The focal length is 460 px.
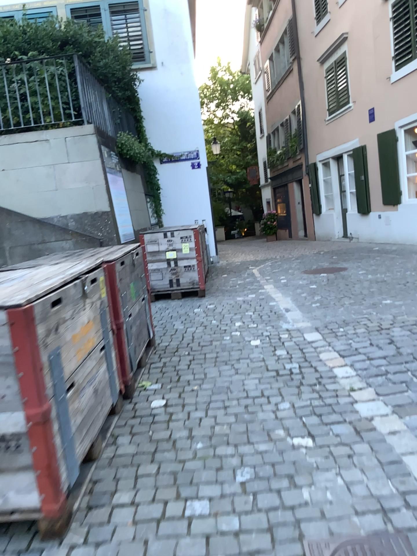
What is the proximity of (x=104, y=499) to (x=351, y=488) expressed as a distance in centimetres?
106

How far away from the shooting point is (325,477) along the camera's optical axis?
6.59 feet

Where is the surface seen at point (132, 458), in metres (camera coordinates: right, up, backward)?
(-0.38, -0.95, -2.33)

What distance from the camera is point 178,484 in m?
2.09

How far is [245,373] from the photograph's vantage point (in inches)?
131

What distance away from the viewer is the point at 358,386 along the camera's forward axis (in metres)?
2.88

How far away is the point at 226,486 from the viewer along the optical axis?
204 centimetres

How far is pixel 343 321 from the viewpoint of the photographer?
4.34 m

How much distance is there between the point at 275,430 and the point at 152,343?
77.8 inches

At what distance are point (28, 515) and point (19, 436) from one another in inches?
12.9

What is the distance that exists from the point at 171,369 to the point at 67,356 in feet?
5.33

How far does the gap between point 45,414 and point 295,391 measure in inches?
67.1

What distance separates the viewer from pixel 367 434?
7.64 ft

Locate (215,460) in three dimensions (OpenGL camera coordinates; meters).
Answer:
(0.04, -0.92, -2.25)

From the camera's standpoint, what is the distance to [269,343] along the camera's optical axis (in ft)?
13.0

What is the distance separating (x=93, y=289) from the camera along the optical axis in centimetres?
249

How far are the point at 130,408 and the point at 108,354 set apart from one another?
0.41m

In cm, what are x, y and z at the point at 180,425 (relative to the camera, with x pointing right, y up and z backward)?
(-16, -88, -265)
